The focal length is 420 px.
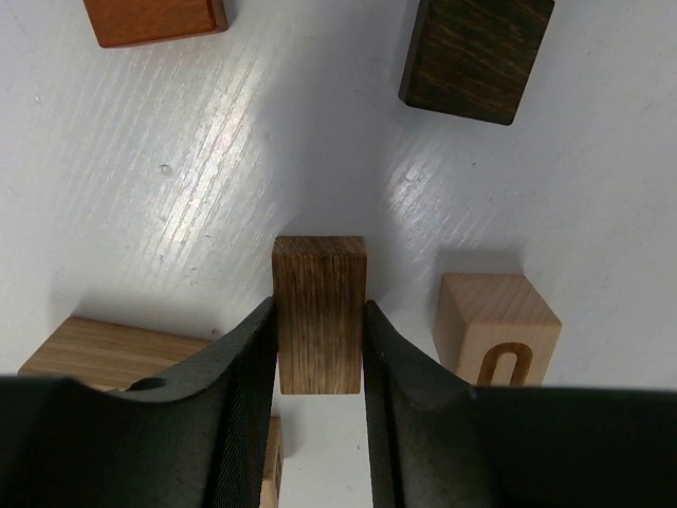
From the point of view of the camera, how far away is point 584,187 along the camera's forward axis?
132mm

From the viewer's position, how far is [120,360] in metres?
0.143

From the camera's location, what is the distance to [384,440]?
0.256 ft

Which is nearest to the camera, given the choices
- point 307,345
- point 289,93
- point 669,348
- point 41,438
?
point 41,438

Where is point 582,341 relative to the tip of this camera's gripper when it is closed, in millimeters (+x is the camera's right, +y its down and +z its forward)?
(103, 16, 12)

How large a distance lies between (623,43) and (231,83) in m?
0.109

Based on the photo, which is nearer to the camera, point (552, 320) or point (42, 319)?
point (552, 320)

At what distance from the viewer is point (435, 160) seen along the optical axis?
128 mm

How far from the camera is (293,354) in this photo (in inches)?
5.58

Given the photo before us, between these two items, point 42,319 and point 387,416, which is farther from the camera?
point 42,319

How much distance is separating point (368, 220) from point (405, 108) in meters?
0.037

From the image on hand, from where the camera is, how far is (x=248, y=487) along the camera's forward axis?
9.9 centimetres

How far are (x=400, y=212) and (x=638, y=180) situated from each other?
76 millimetres

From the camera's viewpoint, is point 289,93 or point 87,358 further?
point 87,358

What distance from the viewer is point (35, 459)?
0.115 feet

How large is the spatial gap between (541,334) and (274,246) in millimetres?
86

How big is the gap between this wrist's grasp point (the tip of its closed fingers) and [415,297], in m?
0.035

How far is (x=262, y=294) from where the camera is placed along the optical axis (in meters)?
0.151

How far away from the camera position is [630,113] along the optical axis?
12.1 cm

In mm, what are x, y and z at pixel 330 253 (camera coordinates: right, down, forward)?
(-2, -1, 130)

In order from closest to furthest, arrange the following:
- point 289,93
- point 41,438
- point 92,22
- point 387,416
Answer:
point 41,438, point 387,416, point 92,22, point 289,93

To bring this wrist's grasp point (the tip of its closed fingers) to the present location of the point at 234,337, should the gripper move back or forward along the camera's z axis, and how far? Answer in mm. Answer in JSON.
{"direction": "back", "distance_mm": 45}

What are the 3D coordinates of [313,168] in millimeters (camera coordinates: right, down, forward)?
(-7, -27, 129)

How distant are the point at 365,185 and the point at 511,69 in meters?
0.051

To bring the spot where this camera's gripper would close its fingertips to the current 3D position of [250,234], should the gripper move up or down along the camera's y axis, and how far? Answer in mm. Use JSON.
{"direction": "up", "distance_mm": 25}

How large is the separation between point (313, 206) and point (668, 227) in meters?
0.120

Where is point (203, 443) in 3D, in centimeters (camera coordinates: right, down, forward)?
(-2.2, 3.0, 6.7)
